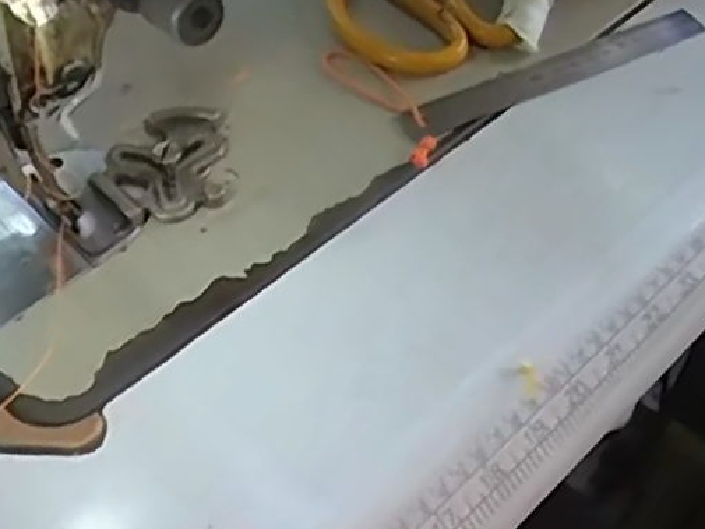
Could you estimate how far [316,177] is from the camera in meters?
0.386

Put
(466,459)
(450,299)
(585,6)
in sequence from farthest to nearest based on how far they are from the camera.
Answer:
(585,6), (450,299), (466,459)

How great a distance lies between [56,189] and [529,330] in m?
0.199

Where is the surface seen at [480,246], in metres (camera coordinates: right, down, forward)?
(0.052, -0.007, 0.363)

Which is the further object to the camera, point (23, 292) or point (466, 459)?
point (23, 292)

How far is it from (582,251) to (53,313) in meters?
0.213

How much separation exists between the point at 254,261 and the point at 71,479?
108 mm

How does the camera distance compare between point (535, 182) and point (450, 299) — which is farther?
point (535, 182)

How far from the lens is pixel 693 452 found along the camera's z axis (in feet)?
3.728

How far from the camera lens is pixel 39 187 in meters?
0.370

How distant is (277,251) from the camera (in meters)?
0.364

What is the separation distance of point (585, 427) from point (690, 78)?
0.617 ft

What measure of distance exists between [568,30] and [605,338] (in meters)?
0.199

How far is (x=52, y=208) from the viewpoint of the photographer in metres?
0.372

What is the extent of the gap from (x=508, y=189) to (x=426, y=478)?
13.7cm

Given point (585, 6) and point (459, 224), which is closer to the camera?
point (459, 224)

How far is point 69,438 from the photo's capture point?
1.026 feet

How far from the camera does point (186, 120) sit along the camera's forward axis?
399 millimetres

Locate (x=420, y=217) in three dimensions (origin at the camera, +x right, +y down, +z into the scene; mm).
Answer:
(28, -19, 365)

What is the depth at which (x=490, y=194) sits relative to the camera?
380mm

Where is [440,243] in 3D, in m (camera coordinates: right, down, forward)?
(0.035, -0.008, 0.358)

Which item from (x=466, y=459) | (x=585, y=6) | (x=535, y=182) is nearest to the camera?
(x=466, y=459)

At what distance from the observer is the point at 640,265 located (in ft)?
1.206
